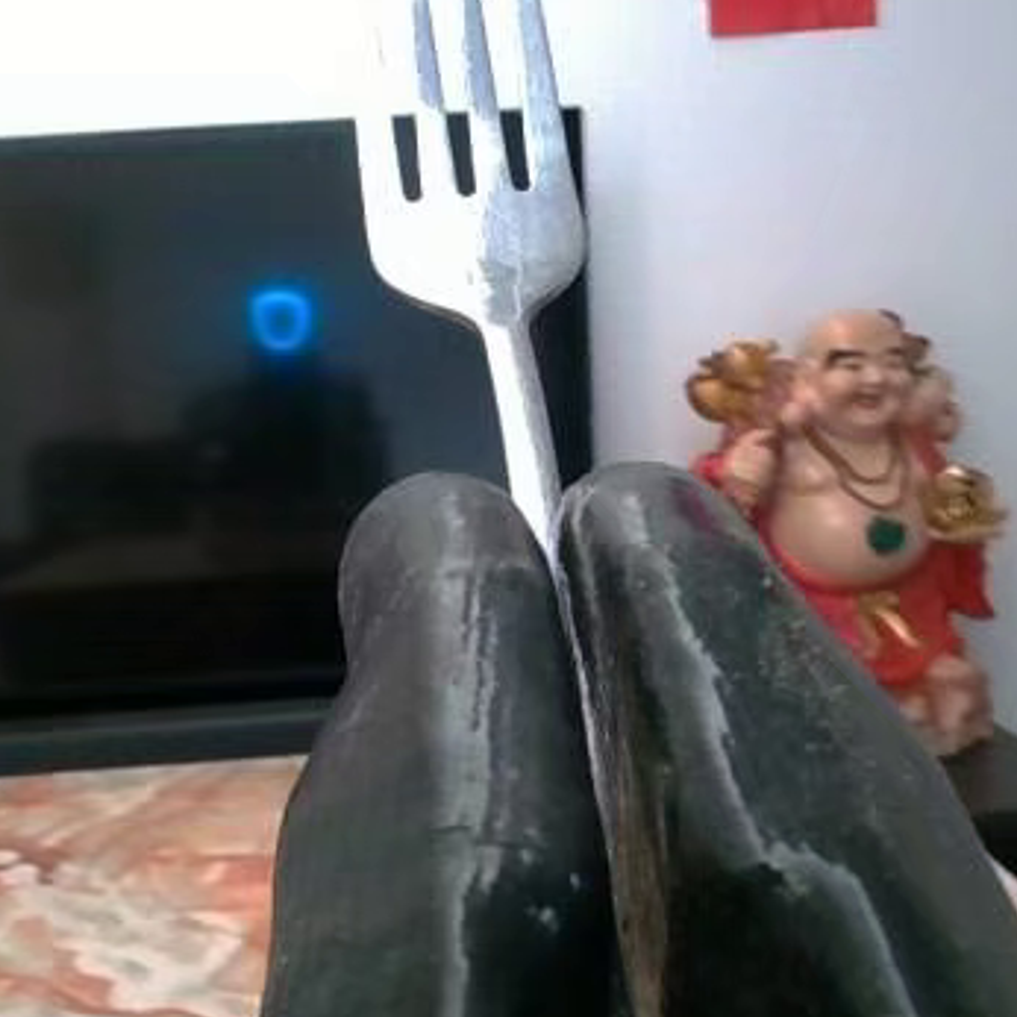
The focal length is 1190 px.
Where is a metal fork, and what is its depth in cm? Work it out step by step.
Pixel: (492, 254)
Endpoints: (368, 242), (578, 201)
Apparent size = sqrt((578 - 368)**2 + (242 - 201)**2) = 214 px
True size ~ 2.2 cm
Depth = focal length * true size / apparent size = 1190 * 2.2 / 214 = 12.2 cm
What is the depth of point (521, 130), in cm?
12.5
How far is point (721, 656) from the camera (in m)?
0.072
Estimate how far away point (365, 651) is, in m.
0.078
